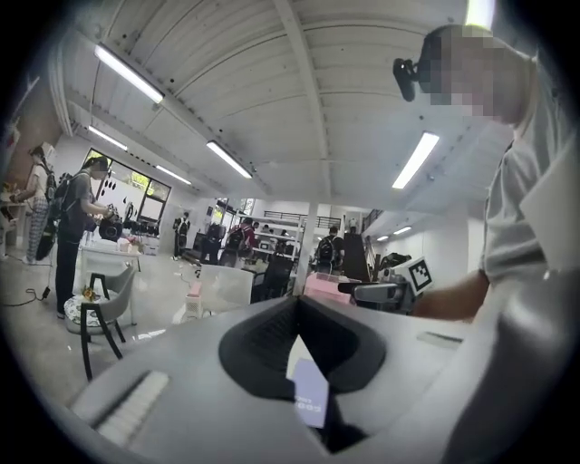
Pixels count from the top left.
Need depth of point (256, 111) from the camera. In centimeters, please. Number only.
151.9
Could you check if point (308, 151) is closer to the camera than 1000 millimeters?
No.
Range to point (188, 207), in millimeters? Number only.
4385
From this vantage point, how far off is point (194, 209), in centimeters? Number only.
457.1
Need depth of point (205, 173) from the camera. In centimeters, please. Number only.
360.1
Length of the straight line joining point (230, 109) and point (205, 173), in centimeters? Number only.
276.6
